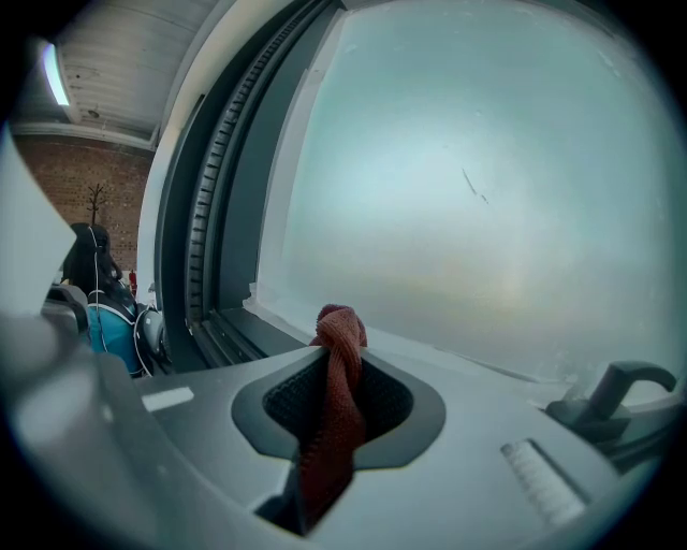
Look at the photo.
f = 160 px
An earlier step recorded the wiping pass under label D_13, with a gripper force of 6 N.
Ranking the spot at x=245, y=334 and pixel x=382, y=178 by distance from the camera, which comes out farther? spot at x=245, y=334
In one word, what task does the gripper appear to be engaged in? Cleaning
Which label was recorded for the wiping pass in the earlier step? The wiping pass was recorded under label D_13.
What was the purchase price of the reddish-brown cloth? The price of the cloth cannot be determined from the photo.
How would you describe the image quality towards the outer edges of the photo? Dark, distorted and somewhat blurred
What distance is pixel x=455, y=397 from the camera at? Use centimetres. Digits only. 10.8
